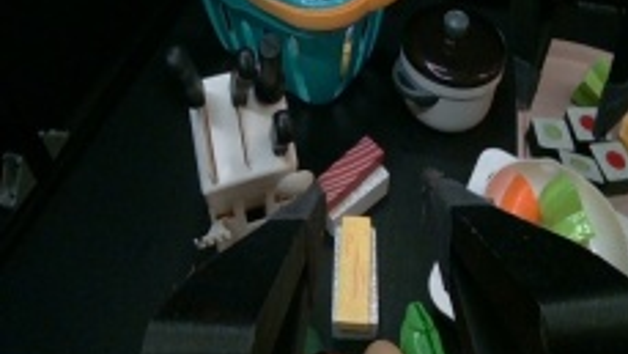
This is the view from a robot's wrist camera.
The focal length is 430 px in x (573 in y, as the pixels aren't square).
Prompt: After a pan to centre the lid that stops halfway, on which side of centre does the lid remain, left or right?
Response: Right.

Prompt: Would the centre of the photo get closer to the lid if the lid were nudged slightly rightward?
Response: No.

